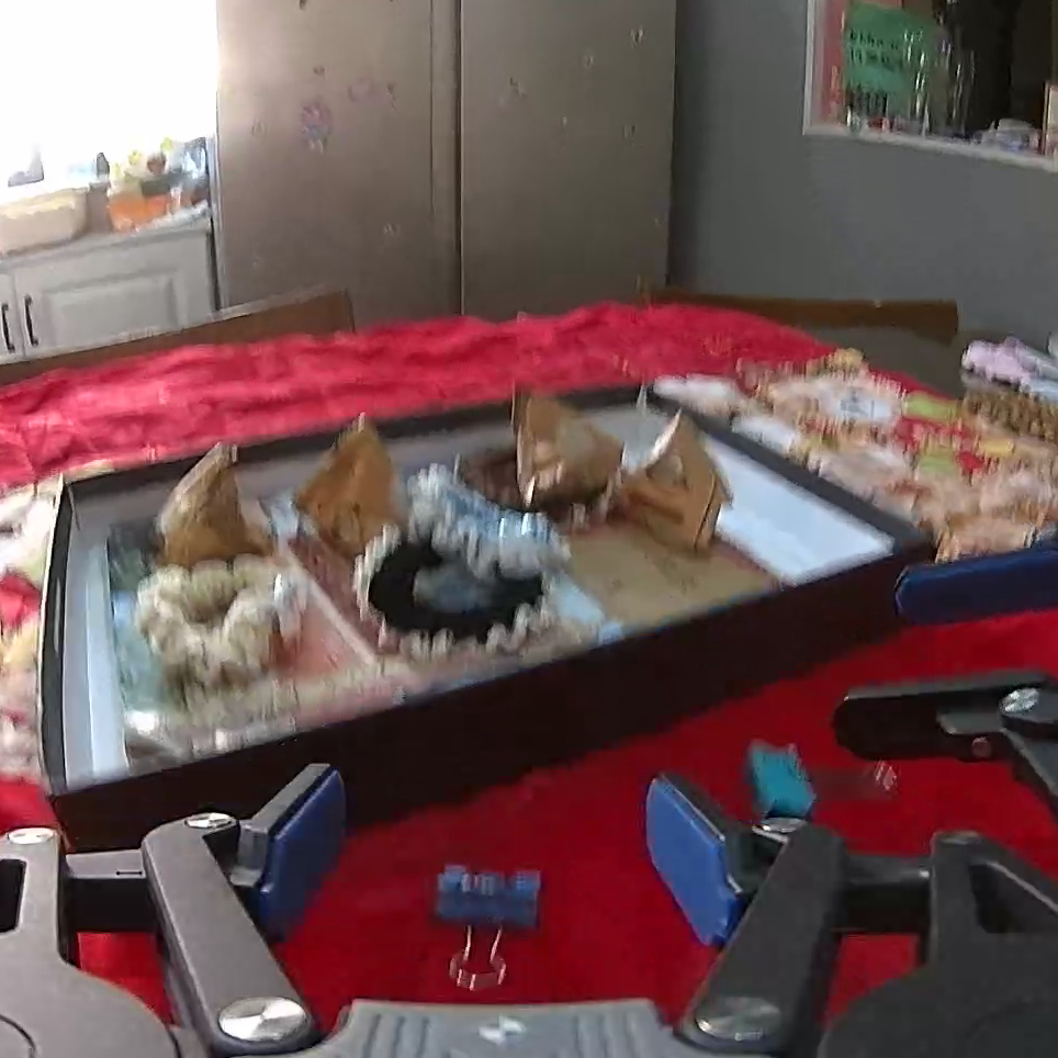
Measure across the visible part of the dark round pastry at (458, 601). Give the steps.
Actual span ≈ 5.3 cm
Opposite edges: (373, 575), (515, 619)
Apparent span = √((515 − 373)² + (619 − 575)²) = 149 px
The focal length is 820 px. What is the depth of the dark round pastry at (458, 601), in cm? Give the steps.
Depth = focal length × actual span / apparent span = 820 × 5.3 / 149 = 29.2 cm
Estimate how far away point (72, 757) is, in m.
0.211
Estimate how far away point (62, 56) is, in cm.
158.2
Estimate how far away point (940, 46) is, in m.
1.005
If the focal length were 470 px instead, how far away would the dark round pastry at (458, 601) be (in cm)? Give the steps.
Depth = focal length × actual span / apparent span = 470 × 5.3 / 149 = 16.7 cm
